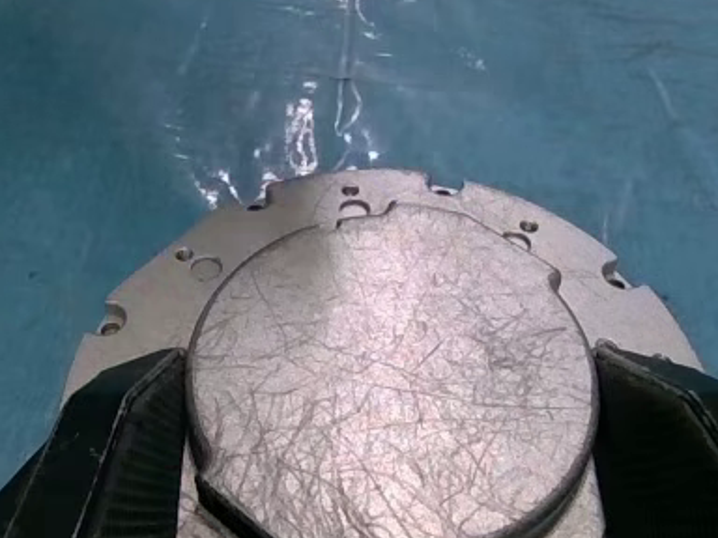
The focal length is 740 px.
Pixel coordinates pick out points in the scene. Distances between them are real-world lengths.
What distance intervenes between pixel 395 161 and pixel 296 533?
5.37 inches

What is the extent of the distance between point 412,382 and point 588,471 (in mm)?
25

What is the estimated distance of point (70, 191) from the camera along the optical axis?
0.178 metres

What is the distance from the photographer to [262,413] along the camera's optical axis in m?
0.091

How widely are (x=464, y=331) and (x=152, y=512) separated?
0.048 metres

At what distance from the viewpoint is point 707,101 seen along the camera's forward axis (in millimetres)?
246

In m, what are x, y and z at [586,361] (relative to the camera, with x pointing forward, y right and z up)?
(0.100, 0.030, -0.012)

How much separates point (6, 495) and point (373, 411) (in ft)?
0.143

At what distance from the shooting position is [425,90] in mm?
228

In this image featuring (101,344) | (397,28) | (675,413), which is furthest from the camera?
(397,28)

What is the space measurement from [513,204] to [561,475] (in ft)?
0.177

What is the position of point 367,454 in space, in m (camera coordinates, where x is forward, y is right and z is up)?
(0.088, 0.001, -0.022)

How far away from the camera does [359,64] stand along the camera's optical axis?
0.764 ft

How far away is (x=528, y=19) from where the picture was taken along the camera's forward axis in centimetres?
27.0

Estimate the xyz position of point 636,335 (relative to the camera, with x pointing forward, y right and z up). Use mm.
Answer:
(110, 40, -10)

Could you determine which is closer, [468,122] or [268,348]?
[268,348]

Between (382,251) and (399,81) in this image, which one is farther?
(399,81)

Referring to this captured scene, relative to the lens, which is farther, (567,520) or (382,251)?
(382,251)

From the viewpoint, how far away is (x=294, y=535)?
80 millimetres

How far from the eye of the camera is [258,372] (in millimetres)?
95

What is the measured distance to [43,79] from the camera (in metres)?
0.206

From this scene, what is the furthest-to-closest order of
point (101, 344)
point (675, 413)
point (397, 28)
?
1. point (397, 28)
2. point (101, 344)
3. point (675, 413)

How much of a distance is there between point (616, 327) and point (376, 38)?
161mm
